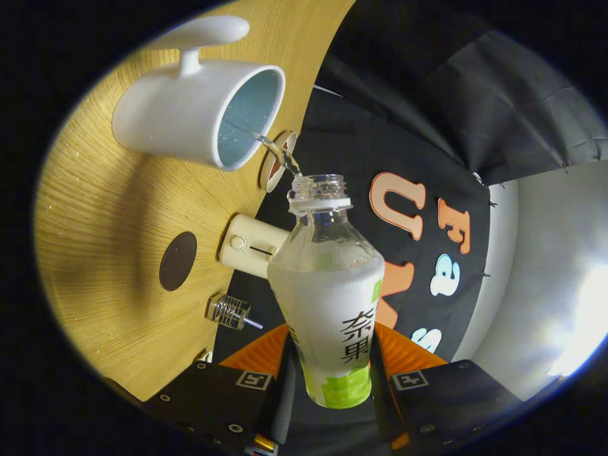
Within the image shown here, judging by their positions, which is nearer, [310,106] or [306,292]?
[306,292]

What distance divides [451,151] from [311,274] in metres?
1.374

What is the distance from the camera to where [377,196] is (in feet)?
2.697

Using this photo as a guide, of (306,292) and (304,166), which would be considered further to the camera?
(304,166)

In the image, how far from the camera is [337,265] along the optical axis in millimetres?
82

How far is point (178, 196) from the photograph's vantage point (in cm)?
18.9

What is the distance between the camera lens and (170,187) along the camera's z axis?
0.542 feet

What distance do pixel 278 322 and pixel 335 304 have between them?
67.6cm

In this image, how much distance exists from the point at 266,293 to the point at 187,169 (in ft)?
1.909

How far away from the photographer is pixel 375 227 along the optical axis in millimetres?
790

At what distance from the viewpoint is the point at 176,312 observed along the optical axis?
24.9cm

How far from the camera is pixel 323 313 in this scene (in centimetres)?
8.3

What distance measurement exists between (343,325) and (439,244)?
1025 mm

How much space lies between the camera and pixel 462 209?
97.4 centimetres

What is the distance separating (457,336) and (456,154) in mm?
1345

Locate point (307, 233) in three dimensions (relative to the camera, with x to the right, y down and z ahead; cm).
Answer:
(0.1, 0.3, 9.4)

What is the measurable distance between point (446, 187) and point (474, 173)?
47.0 cm

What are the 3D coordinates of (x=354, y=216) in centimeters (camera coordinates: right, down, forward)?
(19.4, -5.0, 77.9)

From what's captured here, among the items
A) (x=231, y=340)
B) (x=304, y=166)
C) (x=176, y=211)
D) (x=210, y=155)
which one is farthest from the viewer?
(x=304, y=166)

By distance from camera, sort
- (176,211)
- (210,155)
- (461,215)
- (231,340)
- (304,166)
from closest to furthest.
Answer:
1. (210,155)
2. (176,211)
3. (231,340)
4. (304,166)
5. (461,215)

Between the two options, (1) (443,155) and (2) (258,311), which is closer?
(2) (258,311)

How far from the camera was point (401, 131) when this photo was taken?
3.066ft

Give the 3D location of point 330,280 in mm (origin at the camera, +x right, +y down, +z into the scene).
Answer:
(10, 24, 79)
